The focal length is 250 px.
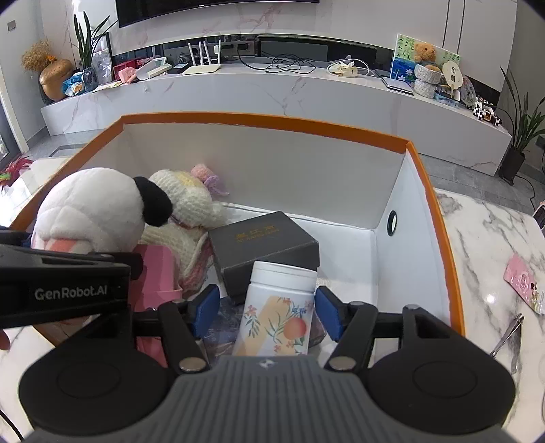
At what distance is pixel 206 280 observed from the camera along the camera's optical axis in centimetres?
21.9

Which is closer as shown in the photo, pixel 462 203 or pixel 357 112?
pixel 462 203

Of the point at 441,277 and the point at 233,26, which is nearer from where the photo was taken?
the point at 441,277

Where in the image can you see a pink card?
(525, 283)

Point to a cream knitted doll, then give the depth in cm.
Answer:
(191, 201), 21.0 cm

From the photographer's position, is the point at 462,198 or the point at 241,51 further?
the point at 241,51

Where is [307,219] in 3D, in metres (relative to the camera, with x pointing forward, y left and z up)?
(0.277, -0.044, 0.010)

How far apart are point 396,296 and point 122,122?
0.314m

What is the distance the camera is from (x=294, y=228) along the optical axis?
0.689ft

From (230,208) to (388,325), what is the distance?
9.12 inches

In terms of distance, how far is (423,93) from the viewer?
38.85 inches

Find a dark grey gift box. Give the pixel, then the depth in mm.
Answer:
[262, 242], 196 mm

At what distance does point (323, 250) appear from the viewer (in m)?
0.251

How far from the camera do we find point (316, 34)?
1073mm

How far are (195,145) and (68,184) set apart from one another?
14.1 centimetres

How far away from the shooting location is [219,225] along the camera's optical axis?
236 mm

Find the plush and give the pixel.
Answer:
(92, 208)

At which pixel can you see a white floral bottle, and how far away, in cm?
(279, 307), 10.9 cm

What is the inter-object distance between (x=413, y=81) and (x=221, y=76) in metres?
1.021

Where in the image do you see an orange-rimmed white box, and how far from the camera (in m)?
(273,121), 0.205 m

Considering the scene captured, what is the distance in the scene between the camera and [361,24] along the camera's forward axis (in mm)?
961

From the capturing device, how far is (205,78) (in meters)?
1.135

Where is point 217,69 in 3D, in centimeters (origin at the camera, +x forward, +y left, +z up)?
(115.4, 26.2, 85.0)
